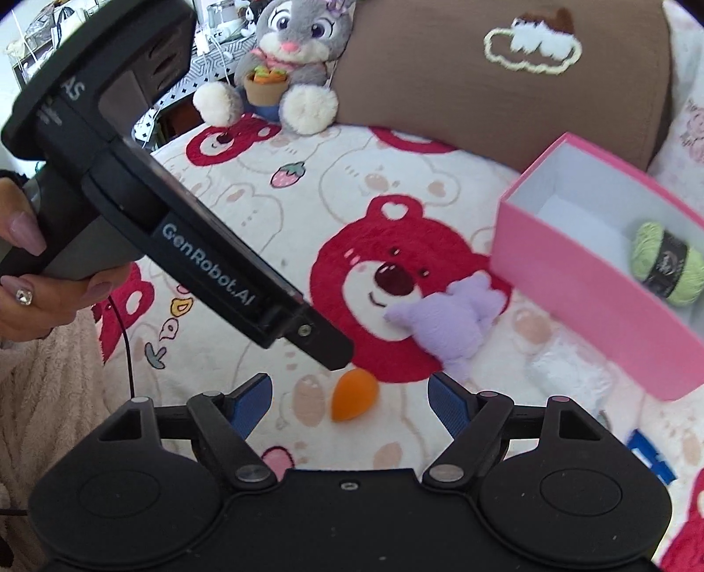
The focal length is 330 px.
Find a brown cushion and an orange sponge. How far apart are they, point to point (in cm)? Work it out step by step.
Brown cushion: pixel (506, 79), depth ≈ 34.0 cm
Orange sponge: pixel (354, 394), depth ≈ 28.4 cm
Gap in the image plane ≈ 45.1 cm
Depth gap = 34.0 - 28.4 = 5.6 cm
Straight-line distance = √(gap in the image plane² + depth gap²) = √(45.1² + 5.6²) = 45.4 cm
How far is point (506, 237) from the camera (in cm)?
29.9
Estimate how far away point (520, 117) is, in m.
0.361
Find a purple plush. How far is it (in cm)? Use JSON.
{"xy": [453, 321], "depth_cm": 30.0}
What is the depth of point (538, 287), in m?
0.305
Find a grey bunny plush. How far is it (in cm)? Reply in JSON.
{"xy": [291, 62], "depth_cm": 52.2}
